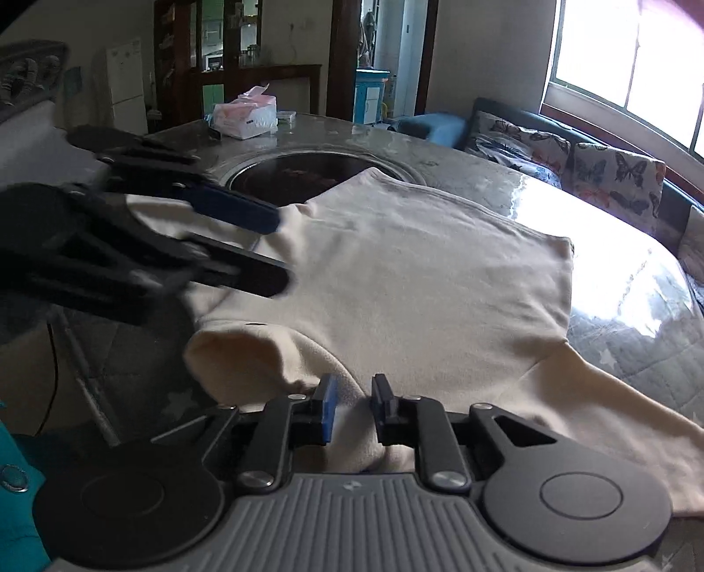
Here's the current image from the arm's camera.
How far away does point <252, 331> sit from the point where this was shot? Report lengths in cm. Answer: 15.8 cm
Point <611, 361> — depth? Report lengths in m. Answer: 0.208 m
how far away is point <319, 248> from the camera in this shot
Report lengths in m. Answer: 0.280 m
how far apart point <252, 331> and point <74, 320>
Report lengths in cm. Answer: 18.7 cm
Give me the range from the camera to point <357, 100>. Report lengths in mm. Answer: 2853 mm
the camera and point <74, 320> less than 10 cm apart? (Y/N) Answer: N
